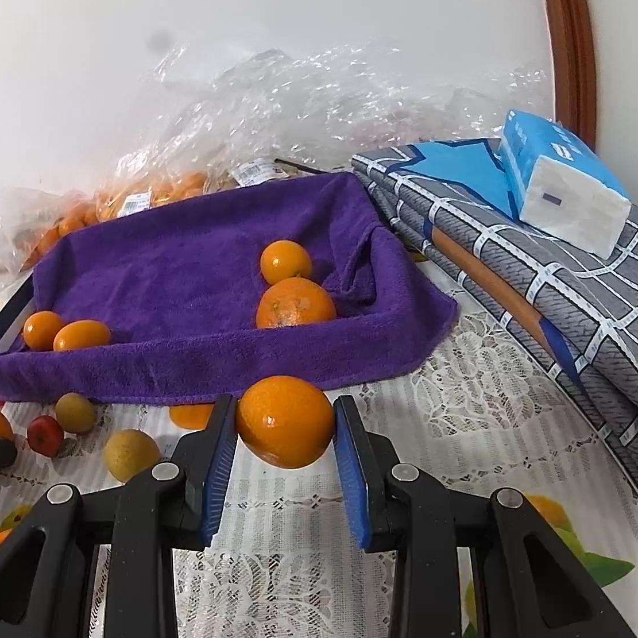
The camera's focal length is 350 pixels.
If the robot grabbed the orange at x=283, y=415 when it meant to grab the red fruit at x=43, y=433, did it err to the left or right?
Answer: right
If the red fruit at x=43, y=433 were moved slightly leftward in the frame, would it get farther from the orange at x=283, y=415 in the image?
Answer: yes
Suppose the image is cut in two down the middle and only the left piece is saved. Is the tissue pack in the saved piece?
Answer: no
Considering only the tissue pack and the orange at x=283, y=415, is the tissue pack in the background or the foreground?
Answer: the background
If the tissue pack and the orange at x=283, y=415 swapped places, would the tissue pack look smaller to the camera afterward?
Answer: no
